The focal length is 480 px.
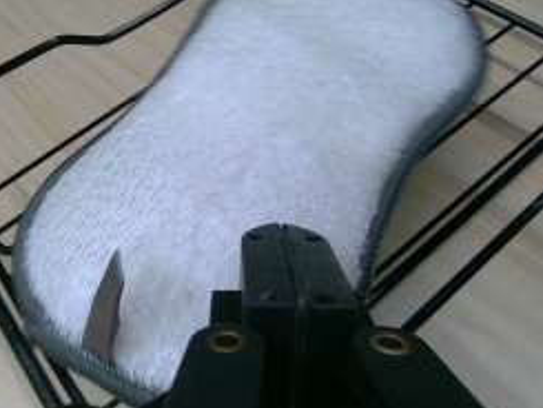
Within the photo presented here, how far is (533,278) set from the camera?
0.538 feet

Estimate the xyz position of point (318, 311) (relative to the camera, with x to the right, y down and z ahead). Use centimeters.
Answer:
(0.7, 1.6, 7.4)

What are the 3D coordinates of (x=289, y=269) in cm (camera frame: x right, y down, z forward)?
(0.3, 1.2, 8.7)

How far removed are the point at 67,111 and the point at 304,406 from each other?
19.1cm

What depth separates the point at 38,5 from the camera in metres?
0.27

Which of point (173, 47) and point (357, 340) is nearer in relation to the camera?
point (357, 340)

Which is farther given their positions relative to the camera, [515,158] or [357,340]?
[515,158]

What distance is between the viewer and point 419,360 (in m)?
0.07

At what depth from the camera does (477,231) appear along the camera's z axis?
0.17 metres

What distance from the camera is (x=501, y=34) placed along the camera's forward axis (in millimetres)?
225

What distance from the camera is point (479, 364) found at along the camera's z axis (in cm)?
15.0

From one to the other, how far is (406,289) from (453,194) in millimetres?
43

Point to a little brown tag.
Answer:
[105,304]

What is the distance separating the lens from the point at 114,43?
0.24 m

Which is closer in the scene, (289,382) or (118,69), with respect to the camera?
(289,382)

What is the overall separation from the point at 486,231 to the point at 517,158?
0.04 metres

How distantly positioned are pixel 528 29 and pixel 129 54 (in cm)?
17.3

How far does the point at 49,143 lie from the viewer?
21.1cm
